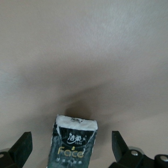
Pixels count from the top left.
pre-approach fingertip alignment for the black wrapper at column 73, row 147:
Right: 0.1cm / down: 1.9cm
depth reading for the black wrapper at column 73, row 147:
16.7cm
